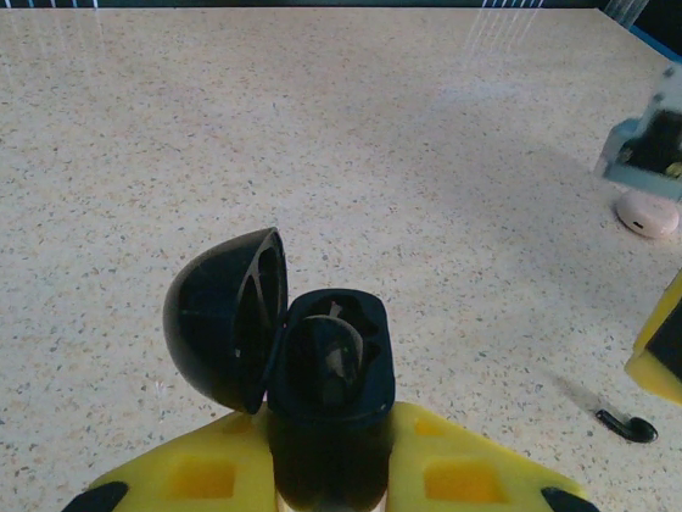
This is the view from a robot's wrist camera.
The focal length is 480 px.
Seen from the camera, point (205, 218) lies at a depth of 12.6 inches.
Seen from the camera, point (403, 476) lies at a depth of 2.6 inches.
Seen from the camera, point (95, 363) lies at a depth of 9.5 inches.
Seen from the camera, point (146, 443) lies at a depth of 8.8 inches.
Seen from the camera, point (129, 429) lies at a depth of 8.9 inches.
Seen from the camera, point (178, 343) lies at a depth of 3.0 inches.
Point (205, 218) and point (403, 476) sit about 11.0 inches from each other.
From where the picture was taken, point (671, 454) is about 11.2 inches away.
